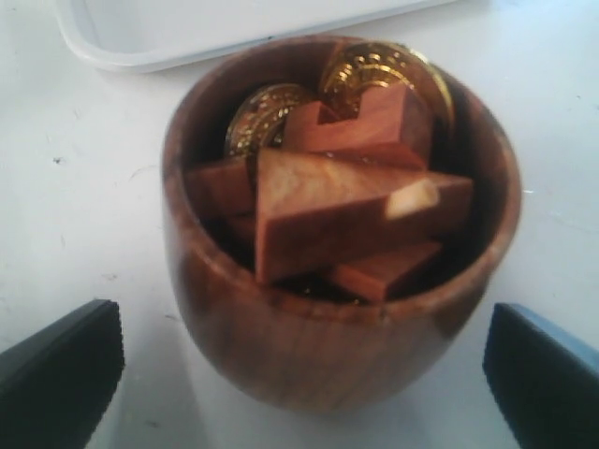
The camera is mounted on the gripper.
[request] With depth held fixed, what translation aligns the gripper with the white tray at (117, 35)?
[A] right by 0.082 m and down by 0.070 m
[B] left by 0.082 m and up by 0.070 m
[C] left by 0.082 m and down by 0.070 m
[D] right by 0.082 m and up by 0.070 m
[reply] [B]
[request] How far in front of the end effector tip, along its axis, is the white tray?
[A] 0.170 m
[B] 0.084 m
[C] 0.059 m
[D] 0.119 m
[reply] [D]
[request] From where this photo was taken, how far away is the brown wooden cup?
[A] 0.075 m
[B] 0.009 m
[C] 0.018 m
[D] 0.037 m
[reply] [A]
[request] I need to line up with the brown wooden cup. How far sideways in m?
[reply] Left by 0.002 m
